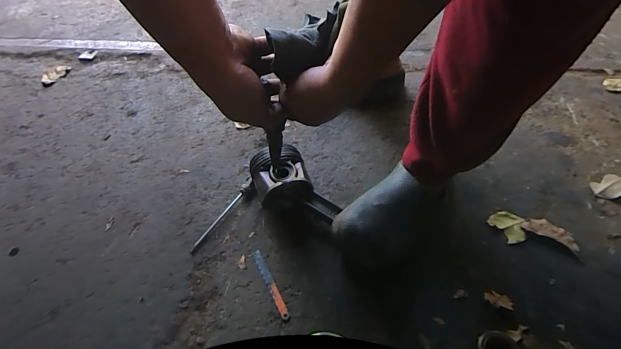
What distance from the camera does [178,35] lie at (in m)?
0.259

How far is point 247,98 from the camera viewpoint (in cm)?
30.0

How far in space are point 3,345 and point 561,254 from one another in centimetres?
84.4

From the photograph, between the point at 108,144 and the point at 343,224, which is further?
the point at 108,144

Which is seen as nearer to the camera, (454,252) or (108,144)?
(454,252)

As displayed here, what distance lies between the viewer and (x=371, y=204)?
1.474 ft

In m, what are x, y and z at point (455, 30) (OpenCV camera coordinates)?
(0.145, -0.145, 0.305)

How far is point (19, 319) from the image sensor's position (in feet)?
1.536

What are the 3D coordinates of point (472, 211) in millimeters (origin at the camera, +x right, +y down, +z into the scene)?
(277, 64, 521)

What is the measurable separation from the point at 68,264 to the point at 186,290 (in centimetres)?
22.3

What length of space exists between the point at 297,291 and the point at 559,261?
1.305ft

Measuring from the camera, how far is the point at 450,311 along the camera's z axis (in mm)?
428

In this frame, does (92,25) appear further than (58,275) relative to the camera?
Yes

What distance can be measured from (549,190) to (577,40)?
377 mm

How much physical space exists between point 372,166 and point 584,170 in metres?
0.376

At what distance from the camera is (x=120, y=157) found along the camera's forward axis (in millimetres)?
664

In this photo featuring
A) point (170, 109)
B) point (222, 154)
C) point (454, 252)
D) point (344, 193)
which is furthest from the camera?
point (170, 109)

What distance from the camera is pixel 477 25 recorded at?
275mm

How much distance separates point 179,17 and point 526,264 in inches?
21.69

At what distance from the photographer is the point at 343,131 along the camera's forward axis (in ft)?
2.172

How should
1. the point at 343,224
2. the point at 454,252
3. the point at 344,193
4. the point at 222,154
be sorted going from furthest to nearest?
1. the point at 222,154
2. the point at 344,193
3. the point at 454,252
4. the point at 343,224

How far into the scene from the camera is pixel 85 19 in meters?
1.107

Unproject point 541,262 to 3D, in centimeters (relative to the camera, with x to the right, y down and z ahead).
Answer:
(34.9, 13.3, 46.0)
